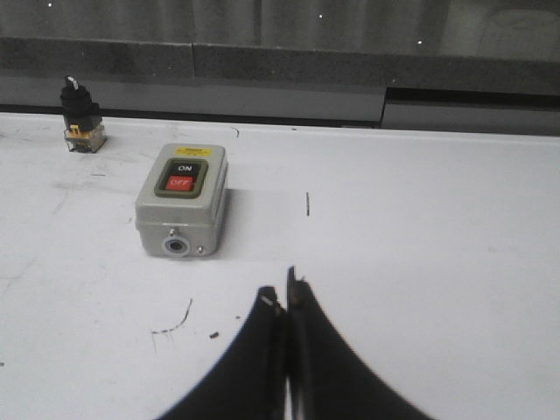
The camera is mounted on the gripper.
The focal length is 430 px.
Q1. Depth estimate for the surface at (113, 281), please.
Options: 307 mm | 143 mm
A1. 307 mm

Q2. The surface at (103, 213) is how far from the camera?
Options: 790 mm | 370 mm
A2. 370 mm

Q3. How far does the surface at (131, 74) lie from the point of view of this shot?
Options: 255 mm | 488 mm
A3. 488 mm

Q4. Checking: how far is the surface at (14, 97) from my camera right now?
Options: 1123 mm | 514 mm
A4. 514 mm

